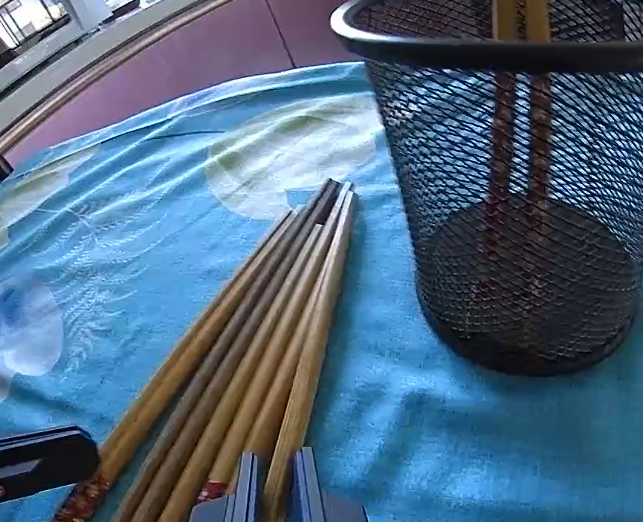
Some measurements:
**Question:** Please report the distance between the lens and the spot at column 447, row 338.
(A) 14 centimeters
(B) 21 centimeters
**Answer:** A

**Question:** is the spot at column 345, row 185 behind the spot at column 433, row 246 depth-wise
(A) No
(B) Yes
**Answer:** B

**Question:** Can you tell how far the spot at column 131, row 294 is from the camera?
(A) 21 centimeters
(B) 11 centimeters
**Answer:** A

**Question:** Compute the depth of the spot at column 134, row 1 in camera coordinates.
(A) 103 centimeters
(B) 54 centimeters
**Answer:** A

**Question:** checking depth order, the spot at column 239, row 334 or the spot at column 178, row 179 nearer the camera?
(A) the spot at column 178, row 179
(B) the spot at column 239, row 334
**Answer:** B

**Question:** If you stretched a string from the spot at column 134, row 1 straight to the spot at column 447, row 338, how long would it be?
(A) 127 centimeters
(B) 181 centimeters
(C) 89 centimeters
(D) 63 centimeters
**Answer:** A

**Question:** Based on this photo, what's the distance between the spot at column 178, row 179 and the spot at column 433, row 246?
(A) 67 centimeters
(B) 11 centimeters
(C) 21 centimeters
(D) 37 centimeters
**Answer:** C

